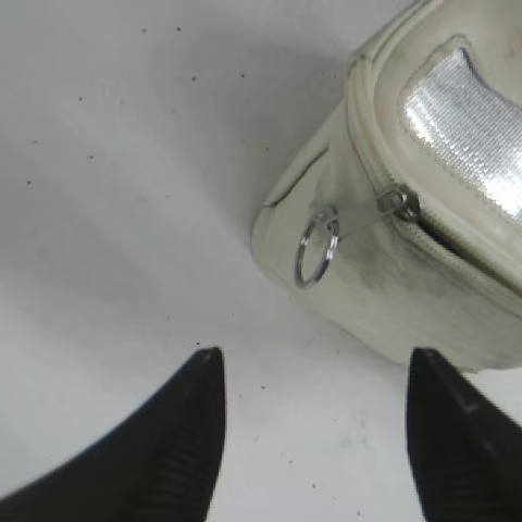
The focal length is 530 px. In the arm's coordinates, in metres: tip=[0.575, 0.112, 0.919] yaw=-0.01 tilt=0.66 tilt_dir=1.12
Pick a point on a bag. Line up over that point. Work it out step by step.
Bag: pixel (470, 200)
Going straight down, the gripper lands at: (211, 373)
Offset right in the image ≈ 0.062 m
Offset up in the image ≈ 0.057 m
Image right, in the arm's axes = (cos(yaw), sin(yaw)) = (cos(-0.01), sin(-0.01)) = (1.000, -0.010)
Image up, in the arm's axes = (-sin(yaw), cos(yaw)) = (0.010, 1.000)
Move = offset right × image right + offset up × image up = 0.062 × (1.000, -0.010) + 0.057 × (0.010, 1.000) = (0.063, 0.056) m
Goal = tip + move = (0.575, 0.112) + (0.063, 0.056) = (0.638, 0.168) m
Length of the move = √(0.063² + 0.056²) = 0.084 m
Lined up to begin with (within 0.02 m)? 0.084 ≥ 0.02, so no
